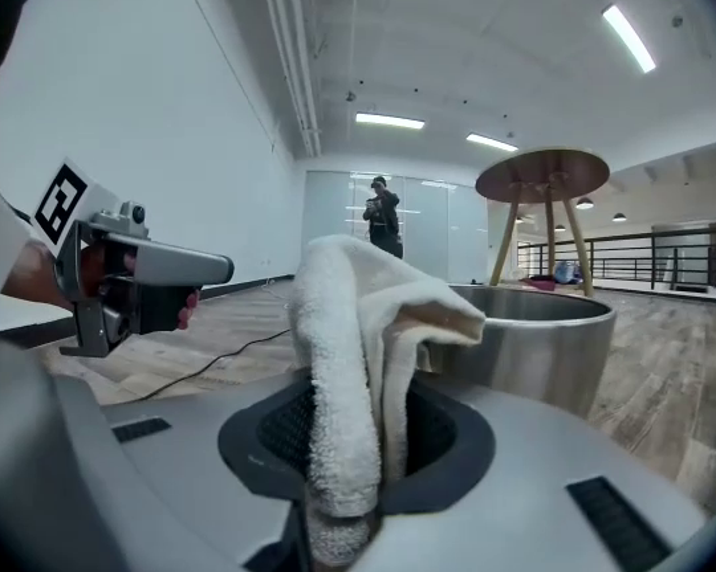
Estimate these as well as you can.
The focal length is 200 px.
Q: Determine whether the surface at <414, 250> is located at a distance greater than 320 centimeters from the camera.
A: Yes.
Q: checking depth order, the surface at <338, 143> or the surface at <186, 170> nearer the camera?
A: The surface at <186, 170>.
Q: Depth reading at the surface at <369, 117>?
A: 262 centimeters.
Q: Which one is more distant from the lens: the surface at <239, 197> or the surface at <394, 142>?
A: The surface at <394, 142>.
